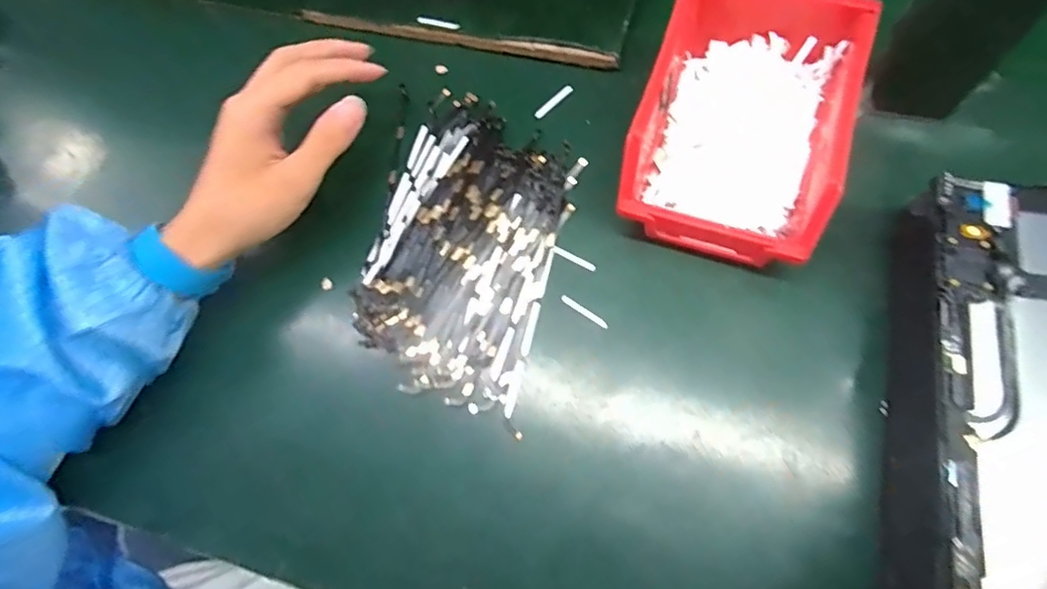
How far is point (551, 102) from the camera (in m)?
0.380
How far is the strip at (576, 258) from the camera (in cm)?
34.2
